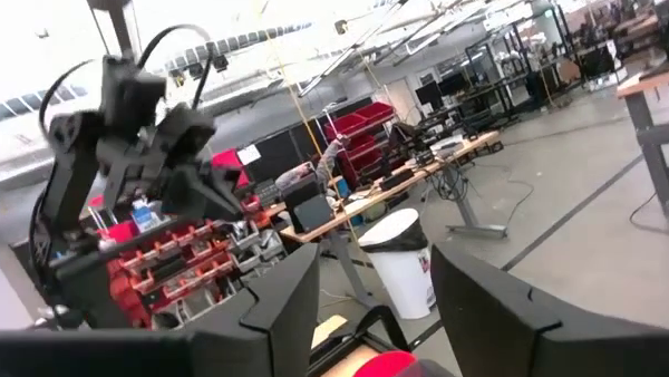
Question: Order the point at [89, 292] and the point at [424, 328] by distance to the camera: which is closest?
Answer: Pretty sure it's the point at [89, 292].

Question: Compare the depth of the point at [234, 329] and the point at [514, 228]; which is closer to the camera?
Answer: The point at [234, 329] is in front.

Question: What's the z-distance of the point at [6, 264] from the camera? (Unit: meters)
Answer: Maybe 4.37 m.

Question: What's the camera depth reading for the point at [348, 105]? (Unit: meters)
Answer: Roughly 5.44 m.

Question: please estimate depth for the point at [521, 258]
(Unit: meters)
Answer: 2.42 m or so.

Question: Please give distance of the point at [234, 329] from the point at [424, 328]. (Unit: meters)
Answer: ~2.33 m

